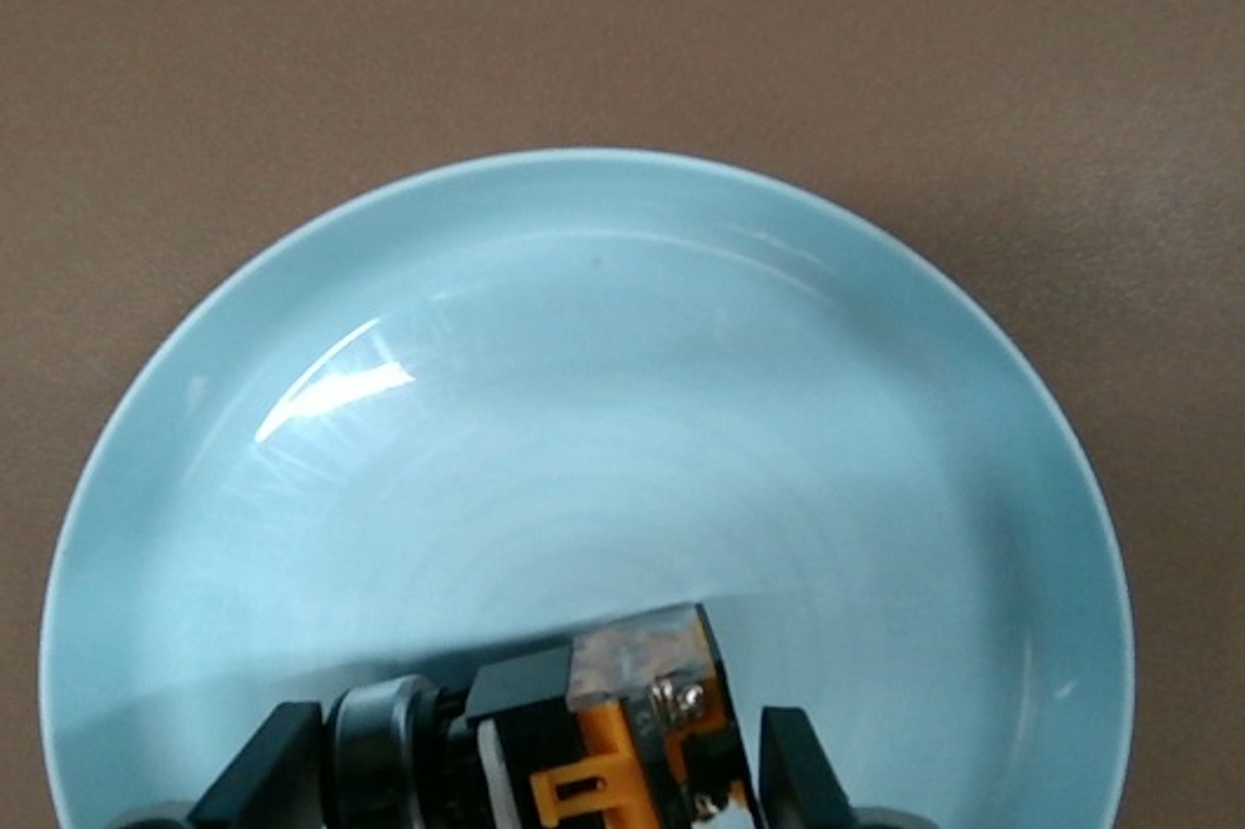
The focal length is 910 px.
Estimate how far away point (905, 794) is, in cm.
17.1
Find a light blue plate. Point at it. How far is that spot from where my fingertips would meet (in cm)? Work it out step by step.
Where the fingertips would meet: at (539, 769), depth ≈ 16.4 cm
Light blue plate: at (534, 393), depth ≈ 16.4 cm
Forward = object depth − fingertip depth = 16.4 − 16.4 = 0.0 cm
Right of the fingertips ≈ -0.1 cm
Down from the fingertips ≈ -6.8 cm
Total distance = √(forward² + right² + down²) = √(0.0² + (-0.1)² + (-6.8)²) = 6.8 cm
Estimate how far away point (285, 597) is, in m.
0.167
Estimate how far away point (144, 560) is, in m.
0.158
